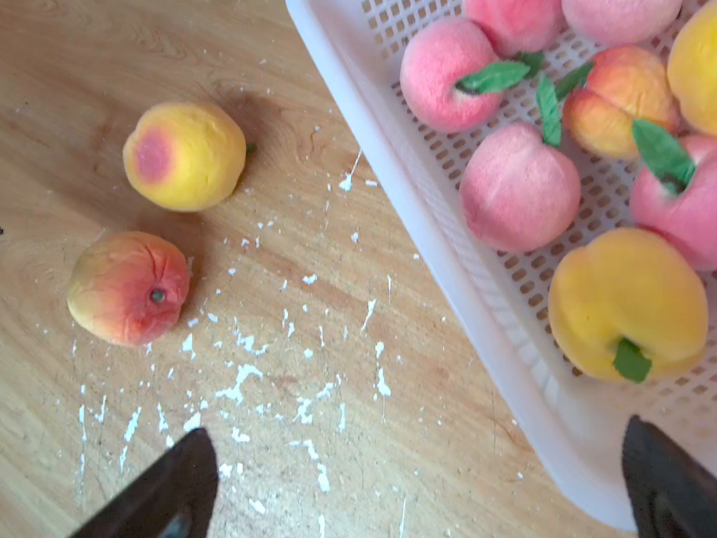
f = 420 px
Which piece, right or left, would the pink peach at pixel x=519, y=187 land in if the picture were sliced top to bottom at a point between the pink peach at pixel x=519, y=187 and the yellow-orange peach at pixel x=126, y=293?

right

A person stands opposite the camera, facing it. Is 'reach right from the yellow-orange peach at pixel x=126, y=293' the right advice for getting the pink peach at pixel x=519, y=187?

no

